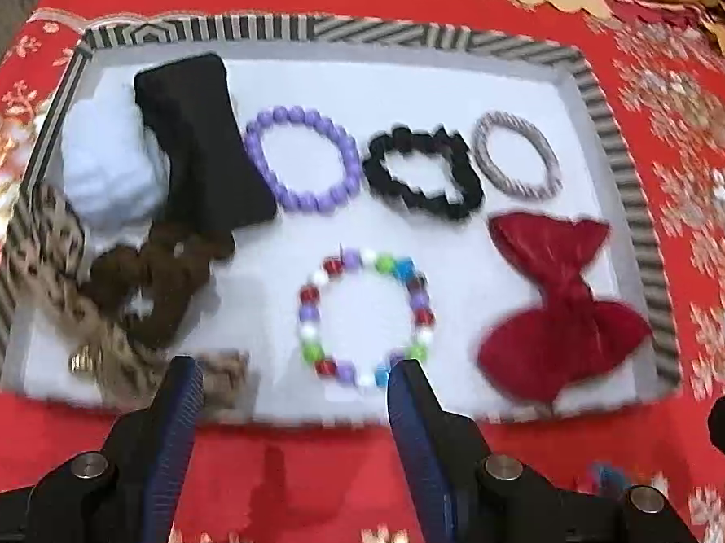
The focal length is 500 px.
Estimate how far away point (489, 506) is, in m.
0.071
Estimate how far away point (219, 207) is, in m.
0.231
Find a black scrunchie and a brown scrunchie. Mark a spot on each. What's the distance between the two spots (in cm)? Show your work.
Black scrunchie: pixel (401, 138), depth ≈ 27.2 cm
Brown scrunchie: pixel (169, 267), depth ≈ 22.7 cm
Difference across the image ≈ 13.7 cm
Depth difference = 27.2 - 22.7 = 4.5 cm
Distance = √(difference across the image² + depth difference²) = √(13.7² + 4.5²) = 14.4 cm
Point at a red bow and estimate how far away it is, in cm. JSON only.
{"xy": [577, 337], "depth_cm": 20.8}
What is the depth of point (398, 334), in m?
0.233
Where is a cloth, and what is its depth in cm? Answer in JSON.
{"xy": [296, 527], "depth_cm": 19.8}
